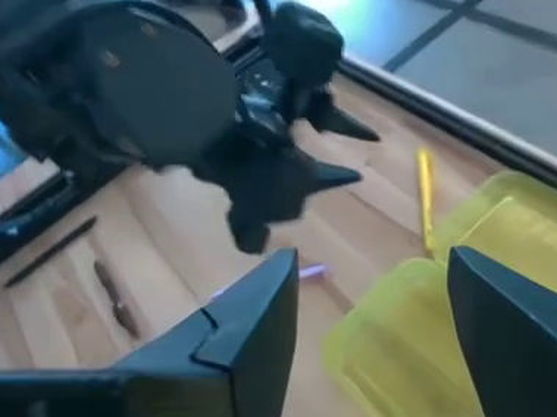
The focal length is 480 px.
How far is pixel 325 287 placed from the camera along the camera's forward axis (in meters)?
0.508

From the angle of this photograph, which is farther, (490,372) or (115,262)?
(115,262)

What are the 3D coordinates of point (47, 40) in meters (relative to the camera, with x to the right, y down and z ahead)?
(-0.118, -0.087, 0.259)

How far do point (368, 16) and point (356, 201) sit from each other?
1927 millimetres

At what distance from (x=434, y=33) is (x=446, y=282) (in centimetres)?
182.0

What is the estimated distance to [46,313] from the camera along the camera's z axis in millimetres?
633

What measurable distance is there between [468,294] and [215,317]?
1.98 inches

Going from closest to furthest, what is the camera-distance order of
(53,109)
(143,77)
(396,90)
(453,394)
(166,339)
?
(166,339), (143,77), (53,109), (453,394), (396,90)

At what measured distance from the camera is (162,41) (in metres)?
0.232

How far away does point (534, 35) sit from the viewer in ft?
5.779

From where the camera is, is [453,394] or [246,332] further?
[453,394]

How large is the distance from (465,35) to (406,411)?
1.864m

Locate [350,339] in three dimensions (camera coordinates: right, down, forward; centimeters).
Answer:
(7.1, 12.7, 46.4)

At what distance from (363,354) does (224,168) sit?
24.2 cm

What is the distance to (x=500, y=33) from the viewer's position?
1834 millimetres

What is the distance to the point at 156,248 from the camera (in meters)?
0.629

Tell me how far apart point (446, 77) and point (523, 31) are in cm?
38.4

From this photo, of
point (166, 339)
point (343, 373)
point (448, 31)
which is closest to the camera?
point (166, 339)

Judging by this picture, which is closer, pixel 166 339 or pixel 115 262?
pixel 166 339

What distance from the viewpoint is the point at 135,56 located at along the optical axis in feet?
0.747

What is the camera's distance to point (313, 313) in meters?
0.495

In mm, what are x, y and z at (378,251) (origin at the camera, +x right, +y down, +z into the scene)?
(108, 46, 507)

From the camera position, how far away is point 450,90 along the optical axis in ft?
5.745
